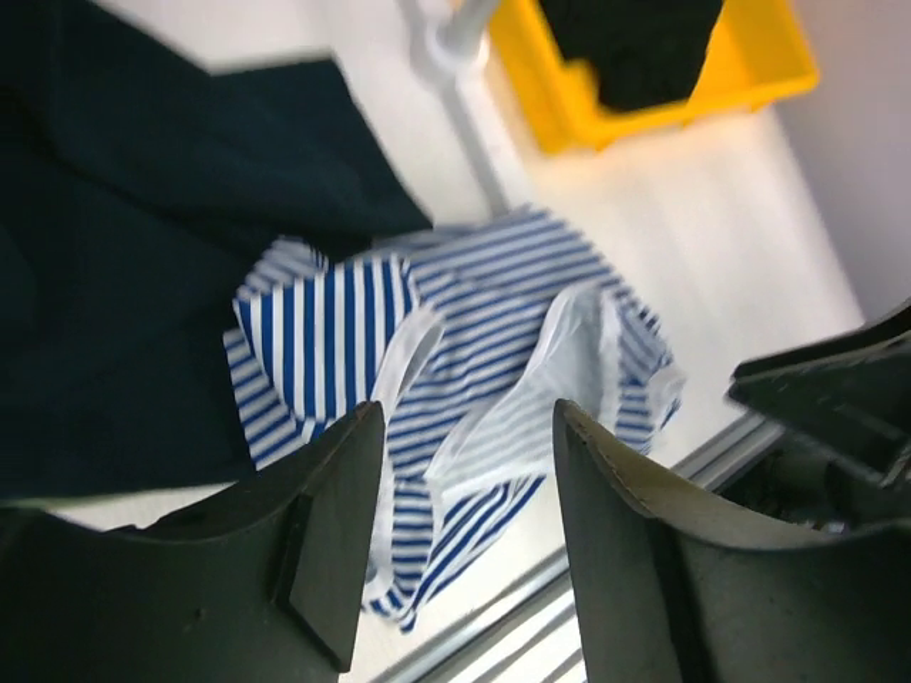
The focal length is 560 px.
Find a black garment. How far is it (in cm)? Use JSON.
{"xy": [153, 171], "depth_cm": 29.5}
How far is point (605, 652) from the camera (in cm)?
9.2
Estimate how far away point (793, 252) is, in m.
0.616
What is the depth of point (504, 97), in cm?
47.0
